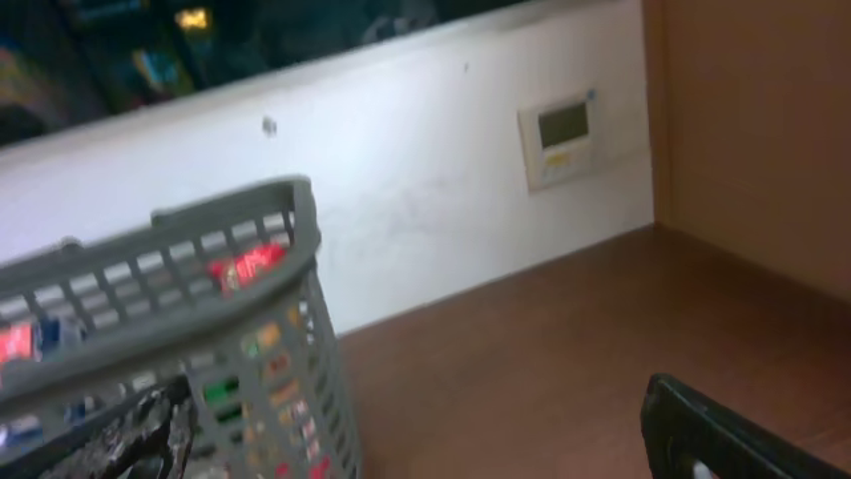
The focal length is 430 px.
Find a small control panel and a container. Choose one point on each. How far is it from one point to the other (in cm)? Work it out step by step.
Small control panel: pixel (563, 131), depth ≈ 65.6 cm
Container: pixel (158, 266), depth ≈ 48.8 cm
Gap in the image plane ≈ 55.0 cm
Depth gap = 65.6 − 48.8 = 16.8 cm
Distance = √(gap in the image plane² + depth gap²) = √(55.0² + 16.8²) = 57.5 cm
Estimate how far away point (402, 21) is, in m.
0.577
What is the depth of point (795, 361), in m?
0.442
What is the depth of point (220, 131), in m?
0.552
